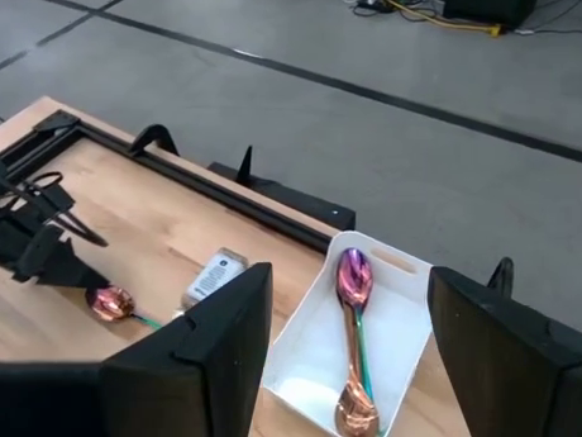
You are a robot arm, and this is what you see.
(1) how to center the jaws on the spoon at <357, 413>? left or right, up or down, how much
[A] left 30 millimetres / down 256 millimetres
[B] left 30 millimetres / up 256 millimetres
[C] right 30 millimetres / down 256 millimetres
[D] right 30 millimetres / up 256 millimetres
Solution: [C]
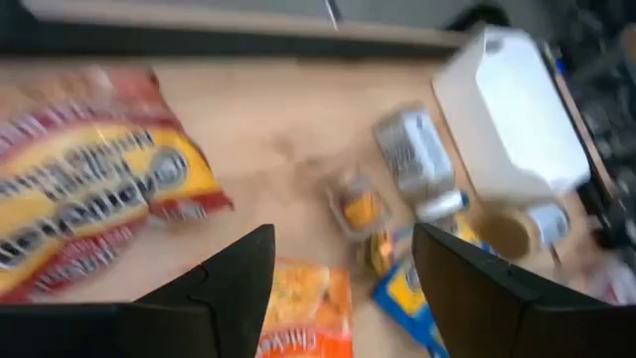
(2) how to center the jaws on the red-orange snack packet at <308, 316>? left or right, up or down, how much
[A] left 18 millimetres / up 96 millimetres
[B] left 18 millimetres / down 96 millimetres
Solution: [B]
